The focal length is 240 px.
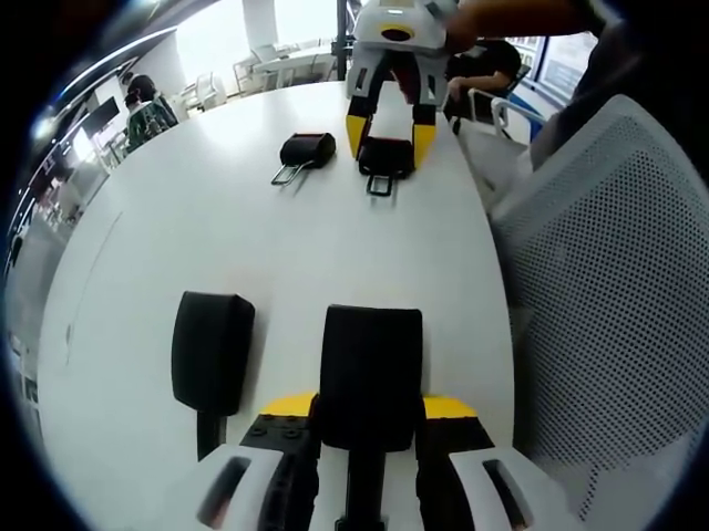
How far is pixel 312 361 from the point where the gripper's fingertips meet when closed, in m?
0.04

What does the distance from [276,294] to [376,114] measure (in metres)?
0.30

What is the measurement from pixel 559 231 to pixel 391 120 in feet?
0.87

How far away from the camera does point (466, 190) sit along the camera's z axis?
203 mm

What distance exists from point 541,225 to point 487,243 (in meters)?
0.05

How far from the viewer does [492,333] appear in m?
0.14

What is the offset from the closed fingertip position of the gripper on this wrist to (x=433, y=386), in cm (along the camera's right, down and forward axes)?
(3.8, 0.5, 1.1)

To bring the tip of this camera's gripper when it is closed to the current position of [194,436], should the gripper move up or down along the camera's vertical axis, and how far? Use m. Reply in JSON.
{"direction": "down", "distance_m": 0.050}

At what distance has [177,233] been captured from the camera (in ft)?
0.60

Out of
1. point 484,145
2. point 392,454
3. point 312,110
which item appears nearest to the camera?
point 392,454

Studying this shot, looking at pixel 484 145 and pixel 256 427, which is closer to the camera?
pixel 256 427

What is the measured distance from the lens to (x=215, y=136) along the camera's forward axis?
0.29m

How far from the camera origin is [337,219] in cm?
18.4

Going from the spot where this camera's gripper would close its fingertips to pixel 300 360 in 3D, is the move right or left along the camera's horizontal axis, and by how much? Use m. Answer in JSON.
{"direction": "left", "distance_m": 0.042}

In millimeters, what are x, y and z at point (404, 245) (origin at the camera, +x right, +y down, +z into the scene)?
(30, -27, 172)

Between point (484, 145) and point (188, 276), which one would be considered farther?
point (484, 145)

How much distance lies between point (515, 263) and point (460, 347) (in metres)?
0.09

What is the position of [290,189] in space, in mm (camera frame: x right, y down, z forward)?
(-69, -87, 203)

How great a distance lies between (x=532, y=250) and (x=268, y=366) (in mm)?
211

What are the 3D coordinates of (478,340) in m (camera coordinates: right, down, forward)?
(0.075, 0.039, 0.139)

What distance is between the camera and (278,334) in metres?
0.14

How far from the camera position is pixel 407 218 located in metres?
0.18

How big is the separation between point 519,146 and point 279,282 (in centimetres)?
116.3

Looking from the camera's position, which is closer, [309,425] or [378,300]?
[309,425]

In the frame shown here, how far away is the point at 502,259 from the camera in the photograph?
0.596 ft

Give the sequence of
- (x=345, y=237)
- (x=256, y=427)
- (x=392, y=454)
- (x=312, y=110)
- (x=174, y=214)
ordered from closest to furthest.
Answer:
1. (x=256, y=427)
2. (x=392, y=454)
3. (x=345, y=237)
4. (x=174, y=214)
5. (x=312, y=110)

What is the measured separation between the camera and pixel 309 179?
8.21 inches
